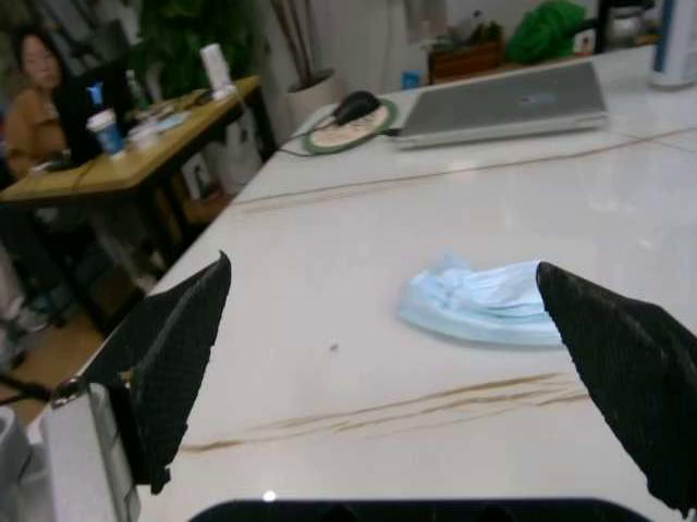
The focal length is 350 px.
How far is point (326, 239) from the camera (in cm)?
49.9
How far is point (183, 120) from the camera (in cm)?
145.1
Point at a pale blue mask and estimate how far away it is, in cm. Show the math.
Location: (487, 302)
Edge pixels: (480, 343), (483, 270)
Apparent size = sqrt((483 - 480)**2 + (343 - 270)**2) = 73 px
Actual size ~ 6.8 cm
Distance from the camera = focal length * actual size / apparent size = 350 * 6.8 / 73 = 32.6 cm
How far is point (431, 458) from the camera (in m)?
0.261
